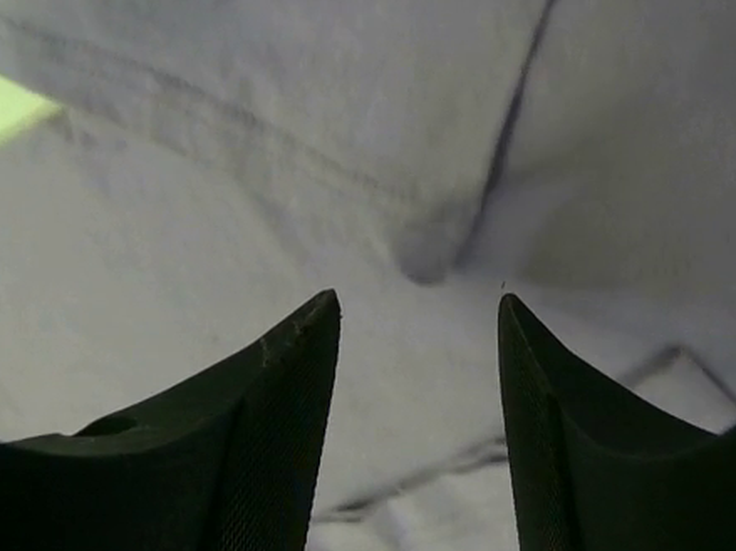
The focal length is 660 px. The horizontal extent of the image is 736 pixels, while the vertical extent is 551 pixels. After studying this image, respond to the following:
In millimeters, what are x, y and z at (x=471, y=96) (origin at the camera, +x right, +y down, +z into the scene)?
(22, -38, 137)

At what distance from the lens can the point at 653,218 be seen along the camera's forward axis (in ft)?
0.418

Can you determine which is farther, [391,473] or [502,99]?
[391,473]

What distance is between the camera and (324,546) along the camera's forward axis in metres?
0.265

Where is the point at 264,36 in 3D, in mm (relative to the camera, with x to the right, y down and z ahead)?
(-25, -58, 159)

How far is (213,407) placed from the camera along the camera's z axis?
0.088 meters

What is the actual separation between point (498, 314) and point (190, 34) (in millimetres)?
105

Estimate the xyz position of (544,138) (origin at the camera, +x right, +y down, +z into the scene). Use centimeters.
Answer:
(3.7, -2.9, 13.2)

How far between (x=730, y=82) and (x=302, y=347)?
8.8 cm

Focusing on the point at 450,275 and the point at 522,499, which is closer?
the point at 522,499

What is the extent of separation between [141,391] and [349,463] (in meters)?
0.105

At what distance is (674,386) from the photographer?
14.4 centimetres

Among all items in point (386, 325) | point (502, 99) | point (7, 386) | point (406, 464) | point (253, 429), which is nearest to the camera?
point (253, 429)

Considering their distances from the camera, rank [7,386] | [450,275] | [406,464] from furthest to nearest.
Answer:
1. [7,386]
2. [406,464]
3. [450,275]

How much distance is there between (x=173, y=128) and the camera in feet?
0.620

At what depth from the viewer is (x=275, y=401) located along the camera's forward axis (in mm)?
98

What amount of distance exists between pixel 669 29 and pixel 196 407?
0.098 metres

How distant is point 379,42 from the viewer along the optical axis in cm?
14.2

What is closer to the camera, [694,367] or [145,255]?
[694,367]

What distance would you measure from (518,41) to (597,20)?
0.016 meters

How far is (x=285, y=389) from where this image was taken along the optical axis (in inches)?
4.08

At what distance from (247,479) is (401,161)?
3.54 inches

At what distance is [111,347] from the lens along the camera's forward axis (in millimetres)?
282
